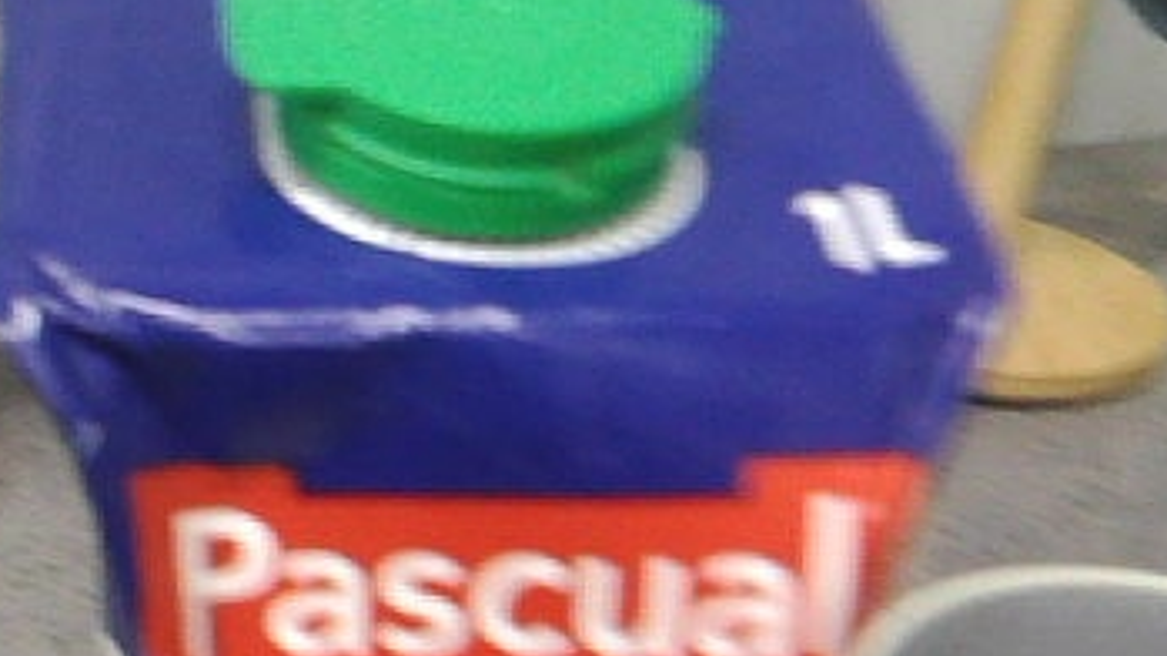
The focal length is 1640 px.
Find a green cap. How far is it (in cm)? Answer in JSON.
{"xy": [486, 78], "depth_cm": 11.3}
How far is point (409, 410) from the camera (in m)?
0.114
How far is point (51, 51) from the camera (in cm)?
12.9
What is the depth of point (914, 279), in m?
0.115
